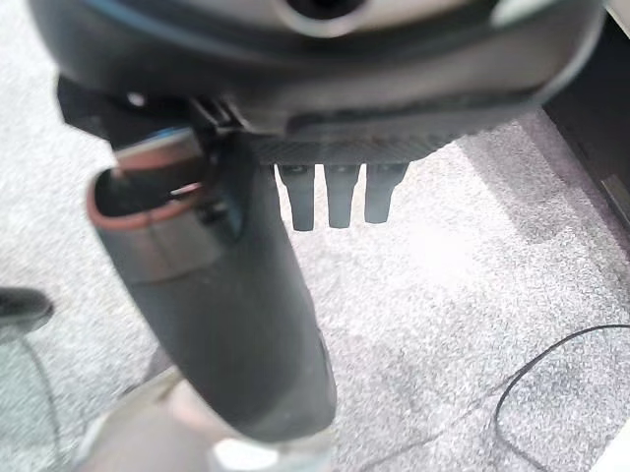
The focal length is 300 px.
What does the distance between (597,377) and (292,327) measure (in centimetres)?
63.7

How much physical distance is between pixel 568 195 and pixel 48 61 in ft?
3.162

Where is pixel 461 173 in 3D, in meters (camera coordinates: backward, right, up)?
(-0.519, 0.259, 0.128)

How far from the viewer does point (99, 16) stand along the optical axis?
0.127 feet

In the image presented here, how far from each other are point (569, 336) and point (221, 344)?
2.007ft

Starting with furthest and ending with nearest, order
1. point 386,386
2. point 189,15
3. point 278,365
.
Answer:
point 386,386 > point 278,365 > point 189,15

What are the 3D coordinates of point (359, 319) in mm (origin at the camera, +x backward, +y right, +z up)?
(-459, 72, -113)

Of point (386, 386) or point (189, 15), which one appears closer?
point (189, 15)

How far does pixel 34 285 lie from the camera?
1.448ft

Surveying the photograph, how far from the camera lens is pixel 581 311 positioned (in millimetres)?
486

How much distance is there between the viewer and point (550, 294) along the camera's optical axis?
487 millimetres

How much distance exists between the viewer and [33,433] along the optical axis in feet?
1.314

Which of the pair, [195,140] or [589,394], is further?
[589,394]

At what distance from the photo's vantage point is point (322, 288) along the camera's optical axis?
465mm

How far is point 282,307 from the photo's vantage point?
6.9 centimetres

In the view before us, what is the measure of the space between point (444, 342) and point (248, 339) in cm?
47.0

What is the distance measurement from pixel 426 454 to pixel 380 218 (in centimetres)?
42.8

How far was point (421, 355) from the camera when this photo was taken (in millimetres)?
456

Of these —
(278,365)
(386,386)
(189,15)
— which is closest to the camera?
(189,15)

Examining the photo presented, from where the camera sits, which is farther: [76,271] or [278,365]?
[76,271]

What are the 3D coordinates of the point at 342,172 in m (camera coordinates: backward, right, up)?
(-0.117, 0.011, 0.029)

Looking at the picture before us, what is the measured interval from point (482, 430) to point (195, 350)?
0.533 m

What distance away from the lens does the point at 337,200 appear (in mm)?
147
